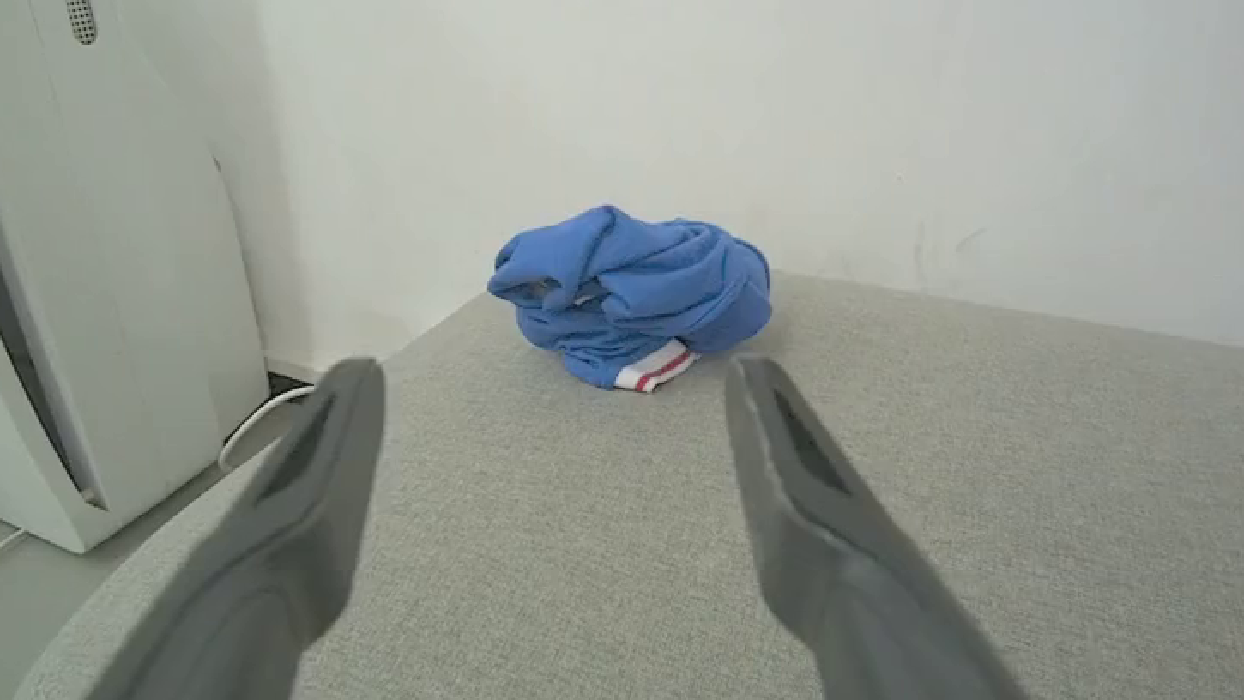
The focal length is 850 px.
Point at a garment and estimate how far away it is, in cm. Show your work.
Location: (637, 292)
Endpoints: (492, 277), (762, 324)
Size in the image = sqrt((762 - 492)^2 + (324 - 277)^2) = 274 px
Real size: about 14.4 cm
Depth = focal length * real size / size in the image = 850 * 14.4 / 274 = 44.7 cm
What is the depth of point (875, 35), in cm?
67.0
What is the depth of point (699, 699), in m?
0.279
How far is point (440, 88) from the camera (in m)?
0.877
